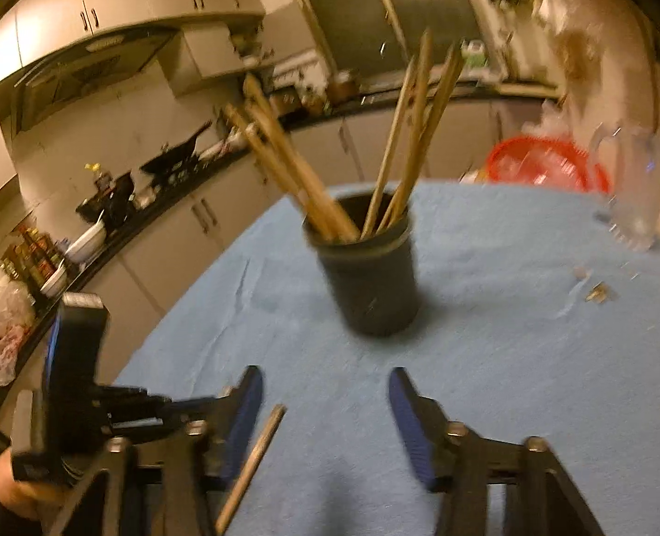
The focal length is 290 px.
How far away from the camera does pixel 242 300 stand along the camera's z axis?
33.4 cm

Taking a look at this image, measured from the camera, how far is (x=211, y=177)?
3.619ft

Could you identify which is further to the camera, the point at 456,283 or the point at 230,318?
the point at 230,318

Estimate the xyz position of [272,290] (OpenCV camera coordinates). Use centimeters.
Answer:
(-6.8, 2.6, 33.1)

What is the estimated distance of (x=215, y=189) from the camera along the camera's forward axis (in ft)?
3.688

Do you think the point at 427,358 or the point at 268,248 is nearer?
the point at 427,358

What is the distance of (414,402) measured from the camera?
0.087m

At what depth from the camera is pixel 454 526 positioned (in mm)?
35

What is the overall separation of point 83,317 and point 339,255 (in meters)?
0.159

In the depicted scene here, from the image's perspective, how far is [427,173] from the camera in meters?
1.350

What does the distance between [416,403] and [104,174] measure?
1140mm

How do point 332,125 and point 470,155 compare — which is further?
point 332,125

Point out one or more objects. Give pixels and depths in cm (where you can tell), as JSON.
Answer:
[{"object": "clear glass jug", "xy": [630, 191]}, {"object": "red basket", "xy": [543, 162], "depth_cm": 47.7}, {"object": "holder", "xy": [369, 279], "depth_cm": 19.5}]

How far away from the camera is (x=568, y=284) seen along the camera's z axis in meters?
0.203

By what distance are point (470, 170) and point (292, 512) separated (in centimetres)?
145.6

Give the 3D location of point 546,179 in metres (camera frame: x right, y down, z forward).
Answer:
(0.460, -0.204, 0.456)

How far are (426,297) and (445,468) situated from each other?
0.672 ft

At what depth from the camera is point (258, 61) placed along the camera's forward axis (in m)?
1.651
